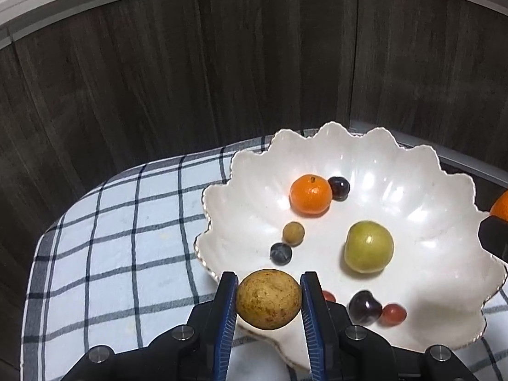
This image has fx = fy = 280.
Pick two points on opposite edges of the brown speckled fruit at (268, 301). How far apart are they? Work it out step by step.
Real span: about 2.5 cm
Opposite edges: (268, 268), (268, 330)
Span in pixels = 330 - 268 = 62 px
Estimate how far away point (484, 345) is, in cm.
18.4
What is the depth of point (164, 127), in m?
0.624
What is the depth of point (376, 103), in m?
0.521
